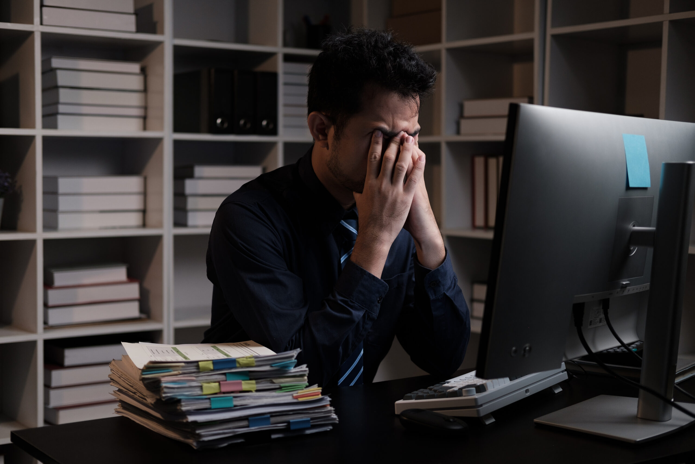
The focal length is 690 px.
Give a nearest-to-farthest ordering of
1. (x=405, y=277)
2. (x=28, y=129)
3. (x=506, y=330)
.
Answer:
(x=506, y=330) → (x=405, y=277) → (x=28, y=129)

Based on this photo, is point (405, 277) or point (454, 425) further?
point (405, 277)

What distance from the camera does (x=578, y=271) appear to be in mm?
985

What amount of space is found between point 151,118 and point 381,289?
1.66 m

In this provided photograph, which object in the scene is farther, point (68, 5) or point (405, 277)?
point (68, 5)

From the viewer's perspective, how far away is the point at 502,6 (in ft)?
9.45

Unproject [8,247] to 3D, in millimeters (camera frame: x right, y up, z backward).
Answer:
(-1292, -60, -2621)

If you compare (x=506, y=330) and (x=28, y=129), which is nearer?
(x=506, y=330)

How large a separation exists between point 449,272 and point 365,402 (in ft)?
1.27

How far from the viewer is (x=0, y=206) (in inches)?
96.0

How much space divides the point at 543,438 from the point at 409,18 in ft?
7.47

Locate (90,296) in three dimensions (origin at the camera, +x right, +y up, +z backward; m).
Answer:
(-0.95, -0.24, -2.55)

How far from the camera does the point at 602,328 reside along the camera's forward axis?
110cm

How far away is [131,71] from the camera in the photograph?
2.62 metres

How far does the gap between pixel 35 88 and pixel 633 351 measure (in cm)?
207

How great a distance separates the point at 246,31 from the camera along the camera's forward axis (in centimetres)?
313

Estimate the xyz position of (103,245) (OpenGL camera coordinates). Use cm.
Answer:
(-102, -6, -286)

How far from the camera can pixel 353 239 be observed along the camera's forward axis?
1.56m

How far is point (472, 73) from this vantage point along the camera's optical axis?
2797mm

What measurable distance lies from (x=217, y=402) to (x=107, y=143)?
2.14 m

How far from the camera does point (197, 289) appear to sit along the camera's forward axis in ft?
10.1

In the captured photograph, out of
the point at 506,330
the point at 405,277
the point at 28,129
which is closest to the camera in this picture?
the point at 506,330

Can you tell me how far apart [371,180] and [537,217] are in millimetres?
525
